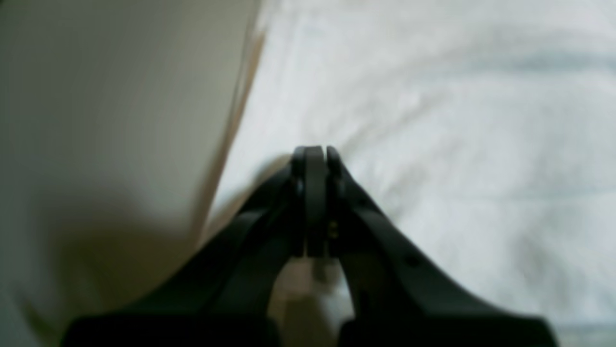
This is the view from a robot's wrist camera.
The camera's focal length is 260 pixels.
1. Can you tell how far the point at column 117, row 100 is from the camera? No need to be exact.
The z-distance from the camera to the point at column 117, row 100 is 0.17m.
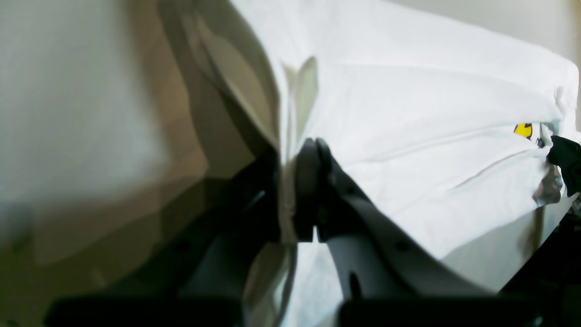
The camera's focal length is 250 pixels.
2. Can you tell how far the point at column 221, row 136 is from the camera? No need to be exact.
The z-distance from the camera to the point at column 221, row 136 is 0.12m.
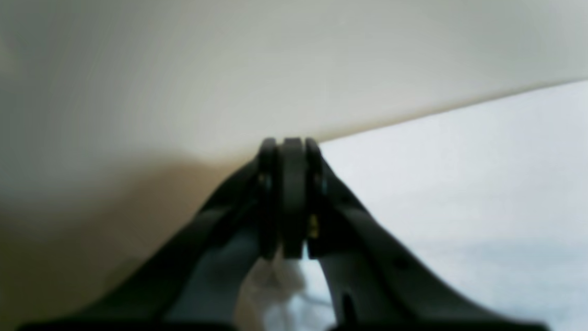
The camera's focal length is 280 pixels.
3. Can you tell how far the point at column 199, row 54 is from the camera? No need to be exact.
The z-distance from the camera to the point at column 199, row 54 is 0.18m.
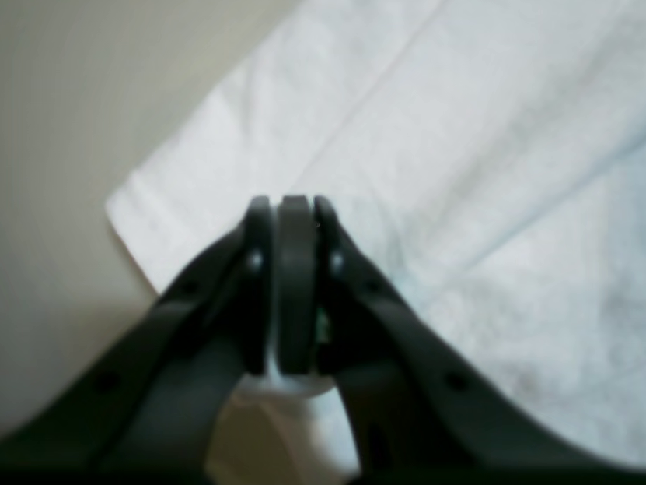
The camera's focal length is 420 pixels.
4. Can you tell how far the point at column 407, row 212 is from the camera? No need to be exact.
The z-distance from the camera to the point at column 407, row 212 is 0.15m.
